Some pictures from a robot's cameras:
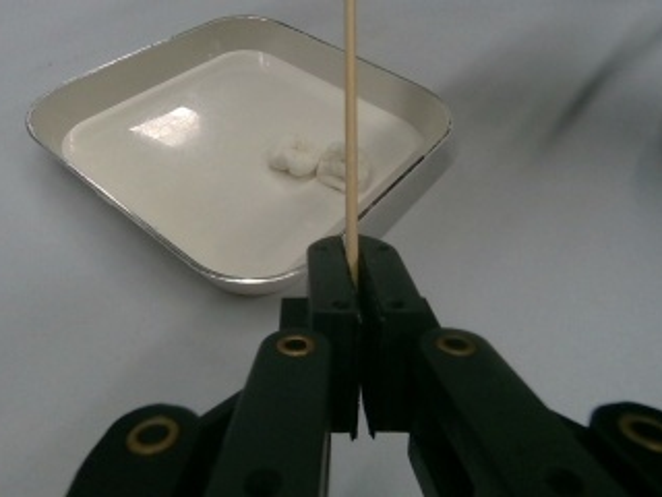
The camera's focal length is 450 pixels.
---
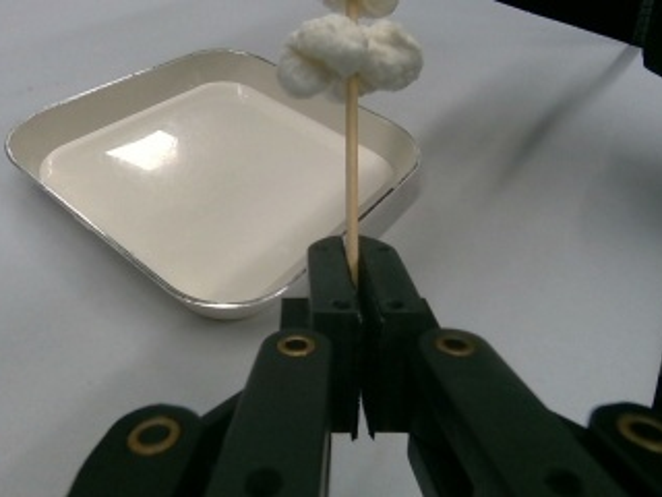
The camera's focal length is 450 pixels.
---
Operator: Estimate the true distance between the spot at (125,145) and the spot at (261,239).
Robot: 4 inches
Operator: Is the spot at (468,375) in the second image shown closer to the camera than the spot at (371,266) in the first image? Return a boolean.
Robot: True
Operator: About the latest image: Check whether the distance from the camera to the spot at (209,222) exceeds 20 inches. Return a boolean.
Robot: False
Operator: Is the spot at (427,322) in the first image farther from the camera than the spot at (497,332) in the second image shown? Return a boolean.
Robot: False
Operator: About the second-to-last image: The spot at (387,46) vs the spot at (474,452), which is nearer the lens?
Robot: The spot at (474,452)
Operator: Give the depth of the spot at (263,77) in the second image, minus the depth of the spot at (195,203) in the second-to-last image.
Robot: 3 inches
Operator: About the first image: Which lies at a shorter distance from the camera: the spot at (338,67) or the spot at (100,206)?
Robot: The spot at (100,206)
